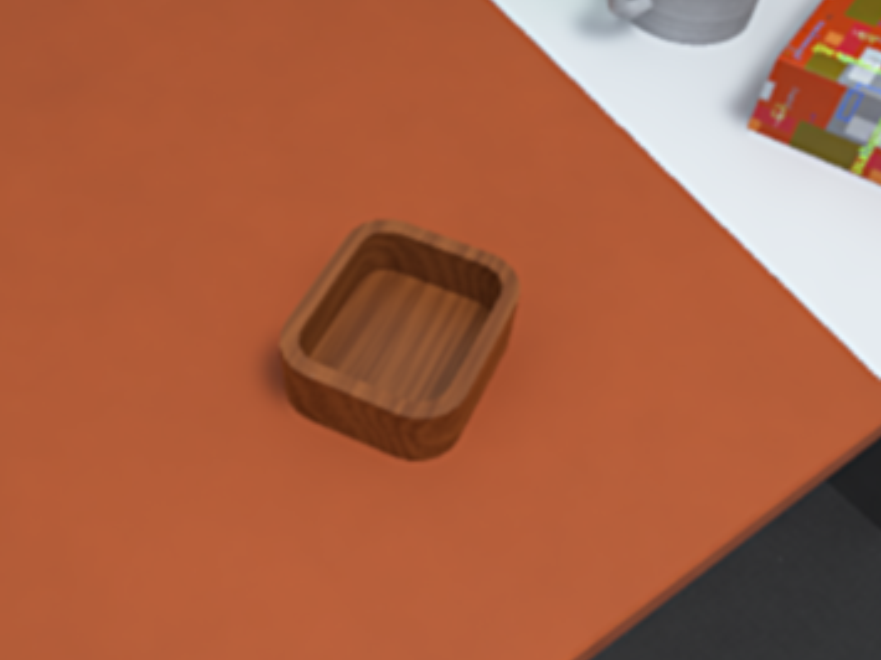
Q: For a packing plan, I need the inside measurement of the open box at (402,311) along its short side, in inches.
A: 2.5
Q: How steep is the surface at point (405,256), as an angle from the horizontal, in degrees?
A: 90
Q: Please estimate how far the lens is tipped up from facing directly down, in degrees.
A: 39
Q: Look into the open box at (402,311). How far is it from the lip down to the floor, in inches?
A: 0.9
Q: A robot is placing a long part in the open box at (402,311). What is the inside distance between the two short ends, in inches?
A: 2.9
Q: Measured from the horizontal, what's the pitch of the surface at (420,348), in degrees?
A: 0
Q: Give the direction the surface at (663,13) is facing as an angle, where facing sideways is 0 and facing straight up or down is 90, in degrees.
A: 2
